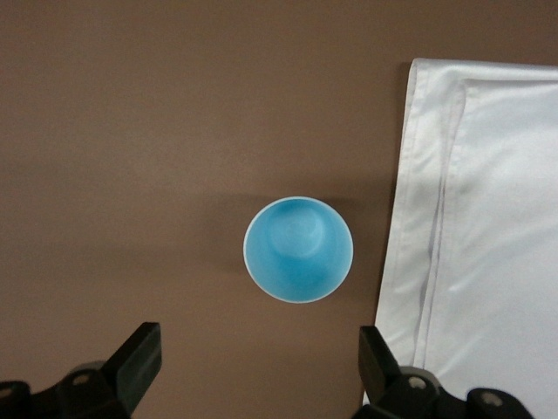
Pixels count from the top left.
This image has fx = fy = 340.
1. Keeping the cloth seen at (467, 307) where it is, which way must the blue cup seen at (297, 239) be moved to reach it, right or left?
right
2. Which direction on screen, down or up, brings the cloth seen at (467, 307) to the blue cup seen at (297, 239)?
up
